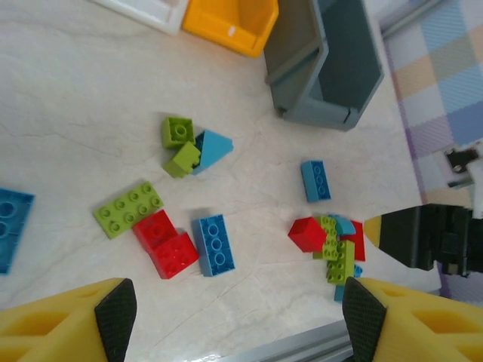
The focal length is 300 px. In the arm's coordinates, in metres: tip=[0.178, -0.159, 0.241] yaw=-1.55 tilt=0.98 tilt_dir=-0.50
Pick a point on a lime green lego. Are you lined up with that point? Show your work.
Lime green lego: at (118, 215)
Spot straight below the gripper: (90, 291)
Gap right in the picture ≈ 0.012 m
Gap up in the picture ≈ 0.070 m
Picture right, in the arm's axes = (cos(yaw), sin(yaw)) = (cos(-1.55), sin(-1.55)) = (0.021, -1.000)
Picture up, in the arm's axes = (-sin(yaw), cos(yaw)) = (1.000, 0.021)
Move = gap right · picture right + gap up · picture up = 0.012 · (0.021, -1.000) + 0.070 · (1.000, 0.021) = (0.070, -0.011) m
Goal = tip + move = (0.178, -0.159) + (0.070, -0.011) = (0.248, -0.170) m
Length of the move = √(0.070² + (-0.011)²) = 0.071 m
Lined up (within 0.02 m)? 0.071 ≥ 0.02, so no
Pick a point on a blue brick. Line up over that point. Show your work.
Blue brick: at (212, 240)
Spot straight below the gripper: (90, 291)
Gap right in the picture ≈ 0.111 m
Gap up in the picture ≈ 0.052 m
Picture right, in the arm's axes = (cos(yaw), sin(yaw)) = (cos(-1.55), sin(-1.55)) = (0.021, -1.000)
Picture up, in the arm's axes = (-sin(yaw), cos(yaw)) = (1.000, 0.021)
Move = gap right · picture right + gap up · picture up = 0.111 · (0.021, -1.000) + 0.052 · (1.000, 0.021) = (0.054, -0.110) m
Goal = tip + move = (0.178, -0.159) + (0.054, -0.110) = (0.232, -0.269) m
Length of the move = √(0.054² + (-0.110)²) = 0.123 m
Lined up before moving (within 0.02 m)? 0.123 ≥ 0.02, so no
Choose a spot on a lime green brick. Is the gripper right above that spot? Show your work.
Lime green brick: at (179, 166)
Spot straight below the gripper: (90, 291)
Gap right in the picture ≈ 0.063 m
Gap up in the picture ≈ 0.126 m
Picture right, in the arm's axes = (cos(yaw), sin(yaw)) = (cos(-1.55), sin(-1.55)) = (0.021, -1.000)
Picture up, in the arm's axes = (-sin(yaw), cos(yaw)) = (1.000, 0.021)
Move = gap right · picture right + gap up · picture up = 0.063 · (0.021, -1.000) + 0.126 · (1.000, 0.021) = (0.127, -0.060) m
Goal = tip + move = (0.178, -0.159) + (0.127, -0.060) = (0.305, -0.219) m
Length of the move = √(0.127² + (-0.060)²) = 0.140 m
Lined up (within 0.02 m)? 0.140 ≥ 0.02, so no
